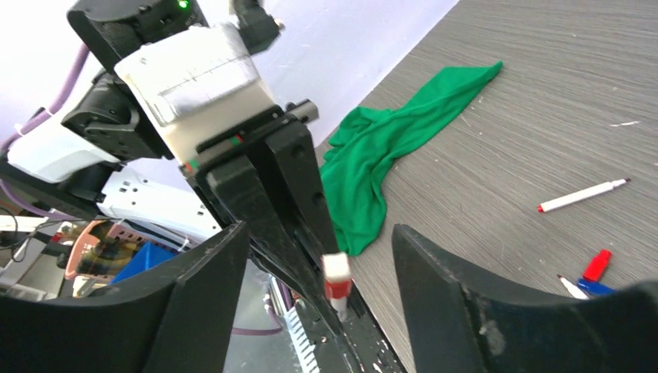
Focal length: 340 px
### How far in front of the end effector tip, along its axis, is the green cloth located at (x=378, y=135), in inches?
about 13.7 inches

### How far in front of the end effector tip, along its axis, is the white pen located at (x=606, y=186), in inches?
about 5.7 inches

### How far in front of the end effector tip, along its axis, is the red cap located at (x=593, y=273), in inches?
about 2.3 inches

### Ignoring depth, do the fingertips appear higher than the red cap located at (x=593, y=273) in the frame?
yes

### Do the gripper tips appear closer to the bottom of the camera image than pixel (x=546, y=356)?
no

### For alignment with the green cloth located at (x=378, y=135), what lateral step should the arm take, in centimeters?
9.3 centimeters to the right

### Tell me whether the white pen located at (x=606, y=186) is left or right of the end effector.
right

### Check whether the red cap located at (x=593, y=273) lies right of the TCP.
yes

